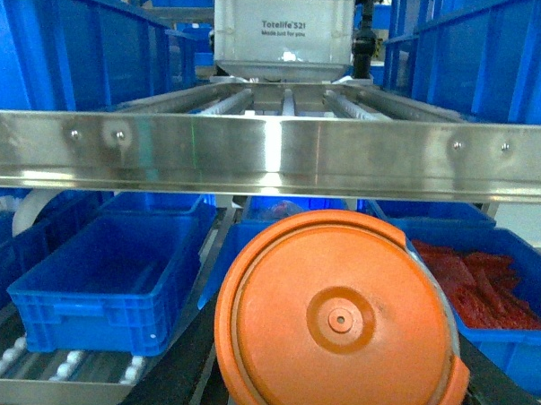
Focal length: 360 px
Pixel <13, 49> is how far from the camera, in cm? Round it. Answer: 42 centimeters
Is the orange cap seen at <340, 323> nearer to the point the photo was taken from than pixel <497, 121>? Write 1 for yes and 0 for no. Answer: 1
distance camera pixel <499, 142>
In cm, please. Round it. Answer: 42 centimeters
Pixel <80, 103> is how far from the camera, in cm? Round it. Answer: 50 centimeters
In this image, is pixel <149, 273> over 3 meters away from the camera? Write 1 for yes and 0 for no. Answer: 0
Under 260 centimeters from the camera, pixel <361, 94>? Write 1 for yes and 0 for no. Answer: 1
